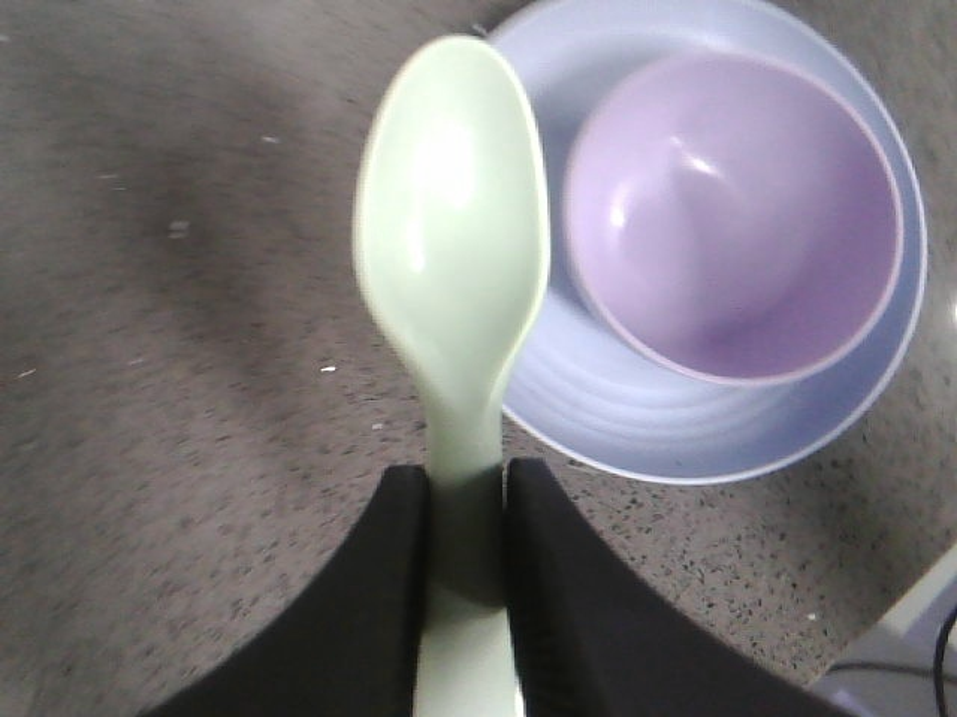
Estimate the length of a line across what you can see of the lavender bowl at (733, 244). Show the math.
Physical size ≈ 12.8 cm
Edges: (733, 54), (733, 383)
Apparent size = 383 − 54 = 329 px
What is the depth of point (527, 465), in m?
0.113
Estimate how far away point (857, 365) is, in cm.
31.8
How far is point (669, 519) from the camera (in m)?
0.315
